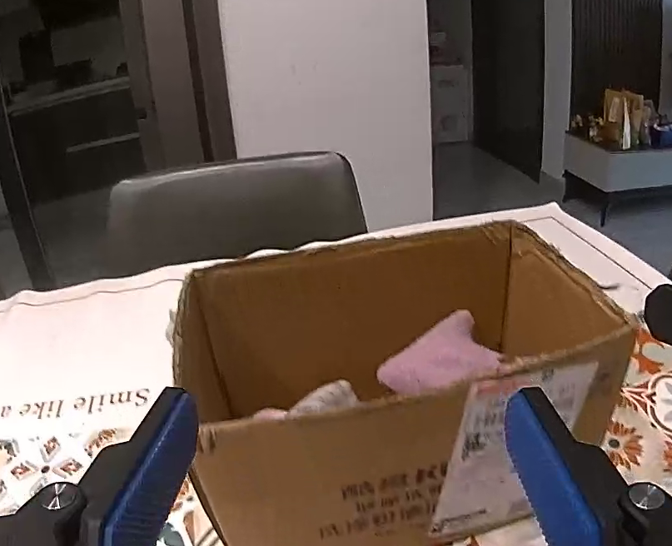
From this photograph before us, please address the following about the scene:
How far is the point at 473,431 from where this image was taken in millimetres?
229

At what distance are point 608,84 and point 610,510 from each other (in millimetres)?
2819

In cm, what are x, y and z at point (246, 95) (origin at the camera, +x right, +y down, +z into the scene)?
(-24.7, -48.6, 133.4)

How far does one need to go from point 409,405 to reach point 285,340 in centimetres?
15.8

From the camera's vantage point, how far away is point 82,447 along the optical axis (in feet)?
1.252

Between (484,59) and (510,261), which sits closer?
(510,261)

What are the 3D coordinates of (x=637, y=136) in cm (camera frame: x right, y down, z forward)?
(145.2, -65.7, 210.3)

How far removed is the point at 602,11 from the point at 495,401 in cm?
266.5

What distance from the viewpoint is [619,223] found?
2.225 meters

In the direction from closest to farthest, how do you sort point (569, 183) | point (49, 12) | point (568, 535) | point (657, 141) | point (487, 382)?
point (568, 535)
point (487, 382)
point (657, 141)
point (569, 183)
point (49, 12)

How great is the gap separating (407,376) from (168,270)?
44.7 cm

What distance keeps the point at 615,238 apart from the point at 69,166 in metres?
3.233

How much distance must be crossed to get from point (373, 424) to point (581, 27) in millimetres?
2613

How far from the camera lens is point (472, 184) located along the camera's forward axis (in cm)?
289.3

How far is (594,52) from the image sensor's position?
2.207 metres

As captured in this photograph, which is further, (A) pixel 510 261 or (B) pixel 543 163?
(B) pixel 543 163

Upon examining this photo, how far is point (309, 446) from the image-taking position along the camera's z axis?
0.694ft

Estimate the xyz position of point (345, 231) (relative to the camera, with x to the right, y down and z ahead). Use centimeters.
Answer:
(1.2, -5.6, 70.3)

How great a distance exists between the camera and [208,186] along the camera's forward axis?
686mm

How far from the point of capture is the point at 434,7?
11.242 feet

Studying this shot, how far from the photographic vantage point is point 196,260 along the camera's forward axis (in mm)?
687

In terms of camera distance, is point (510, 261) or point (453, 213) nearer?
point (510, 261)

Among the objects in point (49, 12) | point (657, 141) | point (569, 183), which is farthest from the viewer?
point (49, 12)
